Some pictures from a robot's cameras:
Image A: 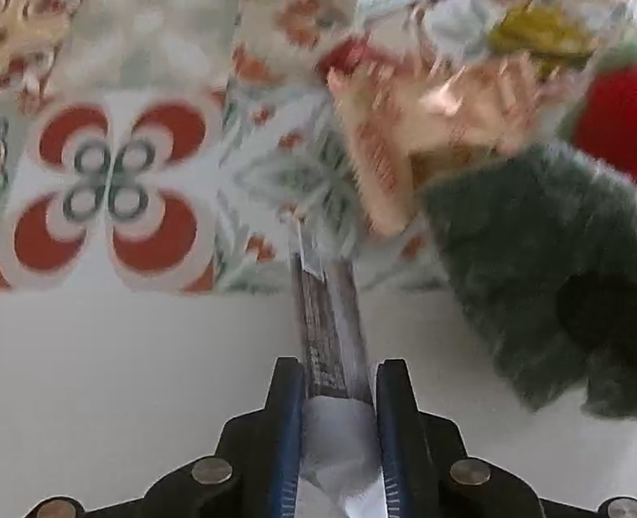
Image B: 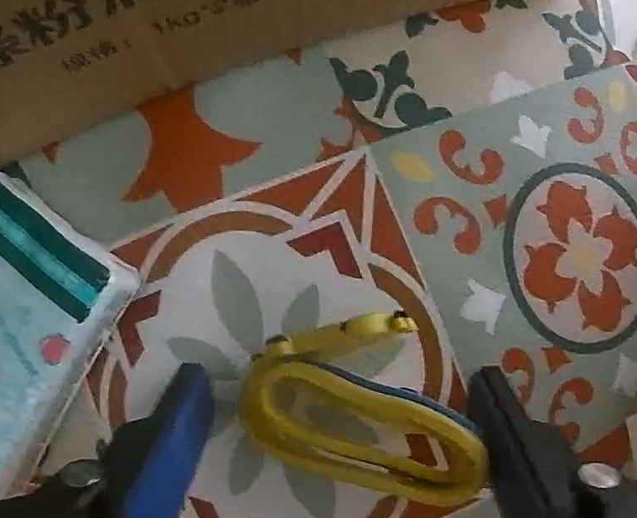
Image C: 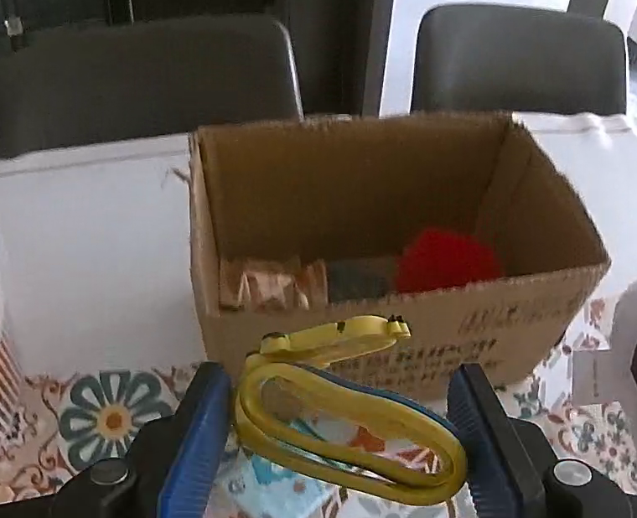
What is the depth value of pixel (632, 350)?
Around 122 millimetres.
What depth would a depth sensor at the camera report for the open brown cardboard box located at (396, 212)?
The camera is 413 millimetres from the open brown cardboard box located at (396, 212).
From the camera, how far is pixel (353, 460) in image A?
Depth: 107 millimetres.
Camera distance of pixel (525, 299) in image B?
Estimated at 130 millimetres.
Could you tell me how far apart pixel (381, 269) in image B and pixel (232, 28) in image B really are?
It's about 69 millimetres.
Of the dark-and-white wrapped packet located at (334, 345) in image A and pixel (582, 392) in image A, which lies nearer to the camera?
Pretty sure it's the dark-and-white wrapped packet located at (334, 345) in image A.
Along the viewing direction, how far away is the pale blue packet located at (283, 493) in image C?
Approximately 299 millimetres.
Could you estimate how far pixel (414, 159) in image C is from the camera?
Somewhere near 370 millimetres.
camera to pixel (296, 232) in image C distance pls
Around 412 millimetres.
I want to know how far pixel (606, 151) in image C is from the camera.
Depth: 594 millimetres.
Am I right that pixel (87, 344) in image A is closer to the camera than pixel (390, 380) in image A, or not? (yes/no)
no
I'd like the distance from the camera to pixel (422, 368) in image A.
179 millimetres.
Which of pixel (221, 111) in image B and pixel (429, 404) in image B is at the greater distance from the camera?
That's pixel (221, 111) in image B.
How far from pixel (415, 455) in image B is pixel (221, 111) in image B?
They're about 104 millimetres apart.
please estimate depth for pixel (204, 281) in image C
Roughly 257 millimetres from the viewpoint.
